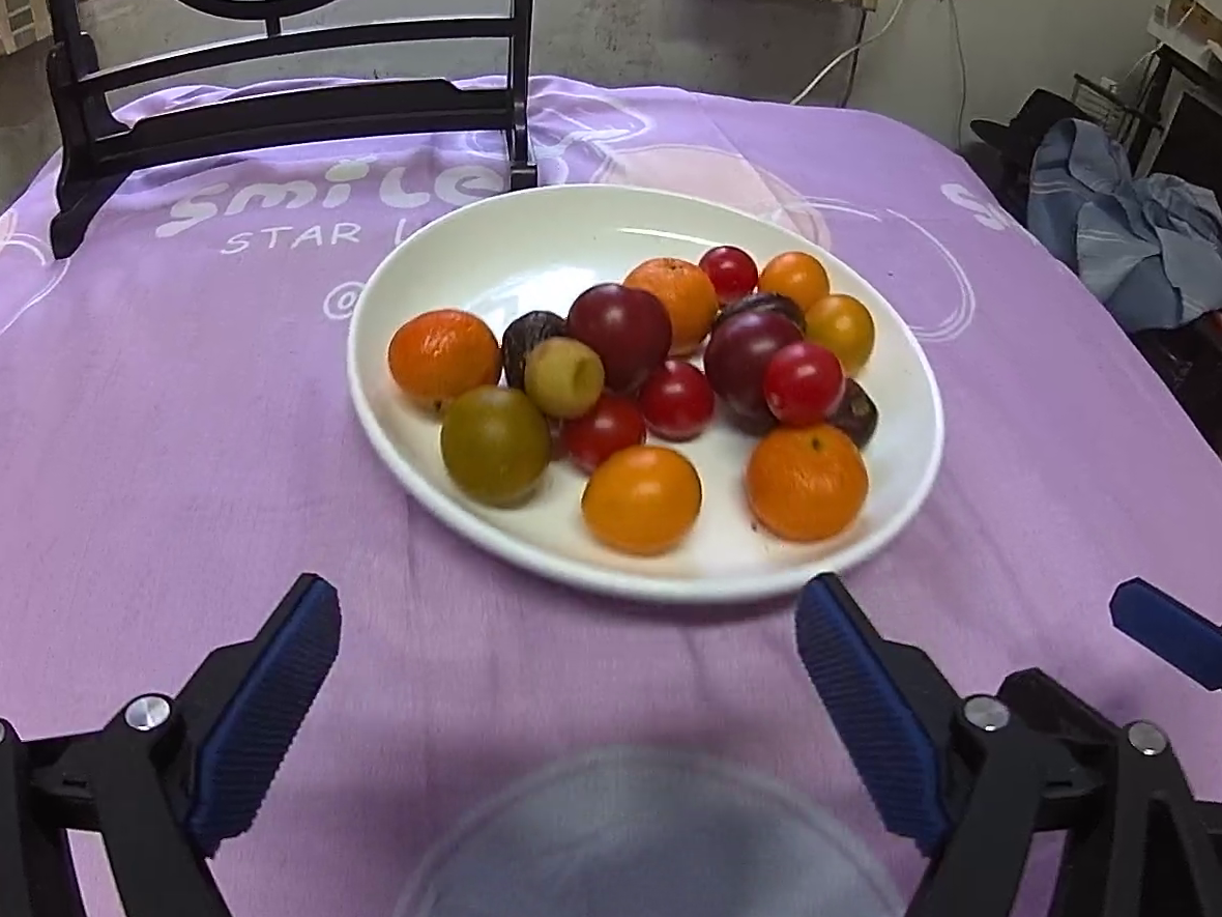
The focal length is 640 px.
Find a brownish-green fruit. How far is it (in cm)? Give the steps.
Pixel: (498, 449)
Endpoints: (495, 387), (495, 504)
Span in the image = 504 - 387 = 117 px
Actual span ≈ 3.9 cm
Depth = focal length * actual span / span in the image = 640 * 3.9 / 117 = 21.3 cm
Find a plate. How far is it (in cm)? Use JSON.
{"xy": [503, 257], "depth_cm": 32.2}
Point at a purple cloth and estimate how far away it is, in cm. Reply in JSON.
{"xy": [95, 458], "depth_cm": 22.6}
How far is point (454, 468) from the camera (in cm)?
20.4
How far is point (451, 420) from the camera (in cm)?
20.5
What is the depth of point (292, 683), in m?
0.09
